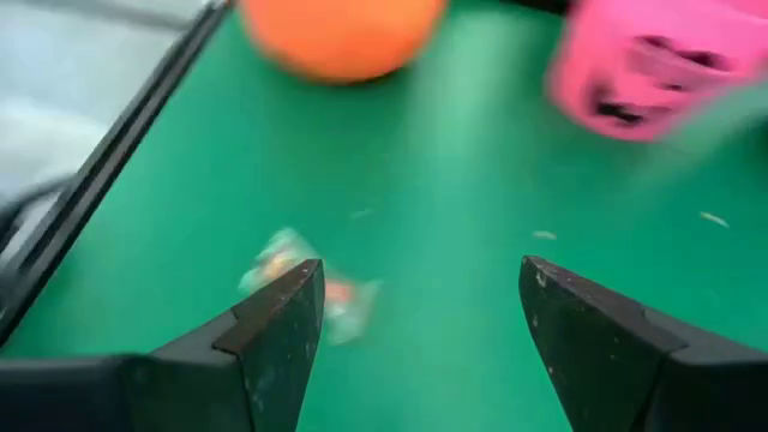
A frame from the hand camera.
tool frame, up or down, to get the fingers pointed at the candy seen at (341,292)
down
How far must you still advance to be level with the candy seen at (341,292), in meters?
0.099 meters
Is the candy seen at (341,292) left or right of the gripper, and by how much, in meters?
left: 0.034 meters
